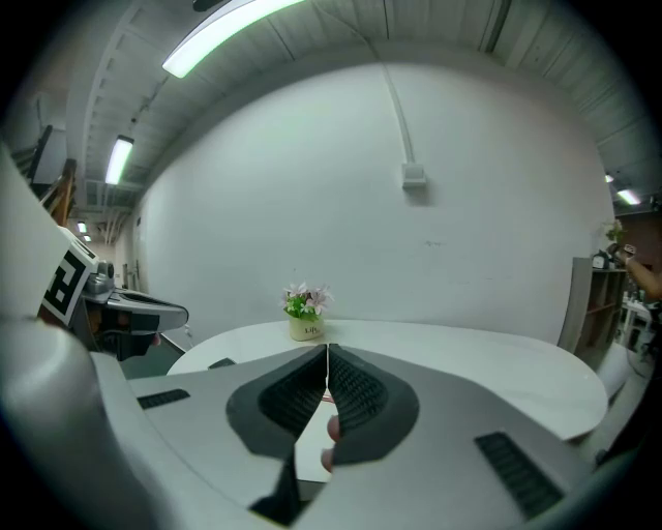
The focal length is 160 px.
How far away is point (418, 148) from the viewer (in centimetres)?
50.1

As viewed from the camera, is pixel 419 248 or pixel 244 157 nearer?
pixel 419 248

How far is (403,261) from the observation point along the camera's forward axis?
0.566 meters

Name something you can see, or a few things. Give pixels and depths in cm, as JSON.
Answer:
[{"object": "small cream flowerpot", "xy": [305, 330], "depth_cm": 47.8}]

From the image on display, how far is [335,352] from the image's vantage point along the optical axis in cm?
9.7

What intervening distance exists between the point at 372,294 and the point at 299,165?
0.668 metres

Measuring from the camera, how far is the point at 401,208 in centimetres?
55.0

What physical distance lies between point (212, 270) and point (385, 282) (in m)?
1.026

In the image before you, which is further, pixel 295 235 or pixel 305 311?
pixel 295 235

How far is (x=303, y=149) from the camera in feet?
2.084

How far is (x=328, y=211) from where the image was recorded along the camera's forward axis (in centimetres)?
63.2

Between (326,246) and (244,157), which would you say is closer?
(326,246)

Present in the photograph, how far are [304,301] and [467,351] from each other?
1.654 ft

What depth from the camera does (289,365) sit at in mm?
81

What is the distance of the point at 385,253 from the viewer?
1.916 ft

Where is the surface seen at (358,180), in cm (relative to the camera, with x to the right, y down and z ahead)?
(11.0, -35.6, 58.5)

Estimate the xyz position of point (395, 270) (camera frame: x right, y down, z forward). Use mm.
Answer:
(248, 11, 578)

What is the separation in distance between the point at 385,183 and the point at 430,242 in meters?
0.289
